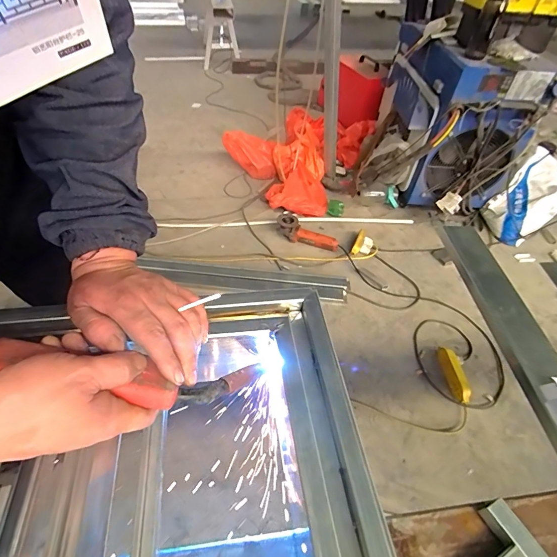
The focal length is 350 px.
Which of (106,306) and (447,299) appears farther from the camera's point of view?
(447,299)

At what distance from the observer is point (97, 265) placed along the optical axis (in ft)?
1.12

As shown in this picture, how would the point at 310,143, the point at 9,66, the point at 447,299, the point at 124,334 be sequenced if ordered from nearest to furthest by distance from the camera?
the point at 9,66, the point at 124,334, the point at 447,299, the point at 310,143

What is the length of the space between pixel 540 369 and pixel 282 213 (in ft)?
4.48

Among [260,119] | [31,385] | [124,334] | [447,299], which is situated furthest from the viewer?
[260,119]

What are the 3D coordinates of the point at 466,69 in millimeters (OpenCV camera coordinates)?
(691, -773, 1351)

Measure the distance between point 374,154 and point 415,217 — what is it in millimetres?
393

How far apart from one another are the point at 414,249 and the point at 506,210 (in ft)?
1.47

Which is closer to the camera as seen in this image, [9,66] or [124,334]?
[9,66]

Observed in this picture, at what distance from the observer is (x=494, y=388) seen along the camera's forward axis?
3.888 ft

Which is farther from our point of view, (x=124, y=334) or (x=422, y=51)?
(x=422, y=51)

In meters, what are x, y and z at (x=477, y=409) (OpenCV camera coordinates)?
(0.623, 0.414, 1.124)

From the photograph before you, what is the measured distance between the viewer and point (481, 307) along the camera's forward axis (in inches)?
20.92

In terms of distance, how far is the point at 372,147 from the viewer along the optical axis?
1.98m

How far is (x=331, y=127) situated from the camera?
1.72m

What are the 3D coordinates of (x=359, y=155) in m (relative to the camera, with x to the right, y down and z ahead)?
(0.456, -0.698, 2.040)

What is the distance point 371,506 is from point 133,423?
19.7cm

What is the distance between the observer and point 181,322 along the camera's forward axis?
319 mm

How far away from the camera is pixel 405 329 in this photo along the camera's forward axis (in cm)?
132.0

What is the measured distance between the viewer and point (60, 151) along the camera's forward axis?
1.019ft

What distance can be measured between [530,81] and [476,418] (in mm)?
1225

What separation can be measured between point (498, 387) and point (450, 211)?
79.1cm

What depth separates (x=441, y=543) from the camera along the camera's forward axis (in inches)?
13.32
